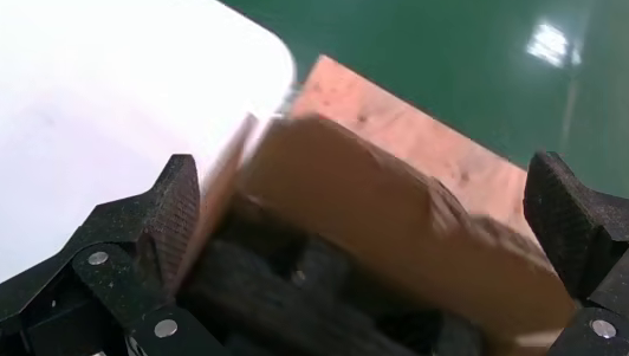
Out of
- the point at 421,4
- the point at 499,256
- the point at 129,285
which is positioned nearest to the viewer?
the point at 129,285

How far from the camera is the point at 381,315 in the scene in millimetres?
447

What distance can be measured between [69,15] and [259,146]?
245 millimetres

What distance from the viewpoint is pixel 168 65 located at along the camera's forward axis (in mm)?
480

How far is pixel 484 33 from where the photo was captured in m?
0.576

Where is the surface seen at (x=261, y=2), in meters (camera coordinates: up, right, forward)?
(0.180, -0.054, 0.522)

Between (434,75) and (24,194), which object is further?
(434,75)

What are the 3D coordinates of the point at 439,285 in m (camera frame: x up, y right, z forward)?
(-0.089, 0.104, 0.430)

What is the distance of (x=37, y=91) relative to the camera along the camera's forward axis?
445 mm

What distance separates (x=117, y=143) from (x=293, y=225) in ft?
0.551

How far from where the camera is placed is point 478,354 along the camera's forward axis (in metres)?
0.442

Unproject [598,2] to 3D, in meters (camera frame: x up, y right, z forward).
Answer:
(0.223, 0.363, 0.630)

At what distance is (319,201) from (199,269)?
4.24 inches

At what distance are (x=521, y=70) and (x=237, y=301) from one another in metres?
0.406

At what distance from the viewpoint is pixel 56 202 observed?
42.6 centimetres

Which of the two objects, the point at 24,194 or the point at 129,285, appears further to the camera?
the point at 24,194

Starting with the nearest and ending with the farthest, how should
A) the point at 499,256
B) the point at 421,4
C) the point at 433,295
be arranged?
1. the point at 499,256
2. the point at 433,295
3. the point at 421,4

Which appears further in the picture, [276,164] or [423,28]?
[423,28]

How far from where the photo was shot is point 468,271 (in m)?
0.388

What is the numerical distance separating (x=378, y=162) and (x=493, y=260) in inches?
4.53

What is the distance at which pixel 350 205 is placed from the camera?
38.0 cm

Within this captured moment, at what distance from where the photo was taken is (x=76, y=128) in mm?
445

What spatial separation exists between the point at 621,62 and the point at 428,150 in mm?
445
